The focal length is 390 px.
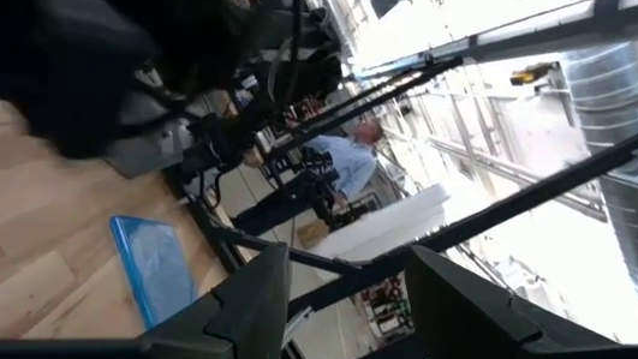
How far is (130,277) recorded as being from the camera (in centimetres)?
49.3

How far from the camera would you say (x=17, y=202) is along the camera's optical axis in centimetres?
38.4

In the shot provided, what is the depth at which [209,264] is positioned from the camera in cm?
75.1

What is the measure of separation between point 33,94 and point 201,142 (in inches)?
23.79

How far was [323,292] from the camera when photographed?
0.81 m

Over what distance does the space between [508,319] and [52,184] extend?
512mm

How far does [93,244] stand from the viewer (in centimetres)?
46.0

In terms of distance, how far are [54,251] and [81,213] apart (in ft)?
0.26

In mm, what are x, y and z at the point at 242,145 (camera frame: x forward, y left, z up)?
(704, 138, 60)

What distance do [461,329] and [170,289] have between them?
1.833 feet

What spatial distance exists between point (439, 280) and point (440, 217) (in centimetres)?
410.9

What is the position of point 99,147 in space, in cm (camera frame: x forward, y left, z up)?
(17.8, 10.1, 1.5)

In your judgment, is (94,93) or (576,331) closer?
(576,331)

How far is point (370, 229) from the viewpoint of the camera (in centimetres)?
391.0

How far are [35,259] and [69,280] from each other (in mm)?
41

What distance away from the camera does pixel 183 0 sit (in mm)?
220

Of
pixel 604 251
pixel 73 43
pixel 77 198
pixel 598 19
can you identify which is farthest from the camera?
pixel 604 251

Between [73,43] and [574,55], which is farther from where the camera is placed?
[574,55]

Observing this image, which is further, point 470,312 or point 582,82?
point 582,82

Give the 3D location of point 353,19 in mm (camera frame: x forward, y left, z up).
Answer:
(4810, -424, 1939)

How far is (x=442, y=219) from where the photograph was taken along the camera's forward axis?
3.99 m

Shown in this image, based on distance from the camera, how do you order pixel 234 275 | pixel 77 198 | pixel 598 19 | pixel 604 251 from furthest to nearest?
pixel 604 251 → pixel 598 19 → pixel 77 198 → pixel 234 275

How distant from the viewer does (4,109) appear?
43.4cm
